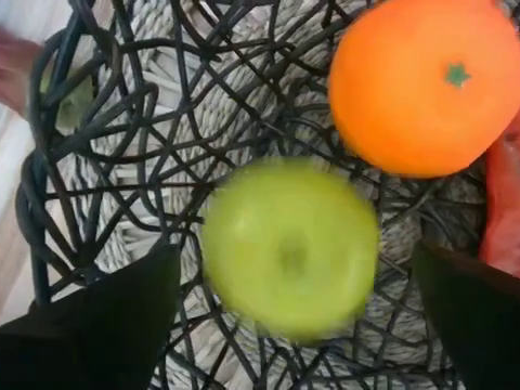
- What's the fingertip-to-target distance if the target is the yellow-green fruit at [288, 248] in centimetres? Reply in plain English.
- Estimated at 2.6 cm.
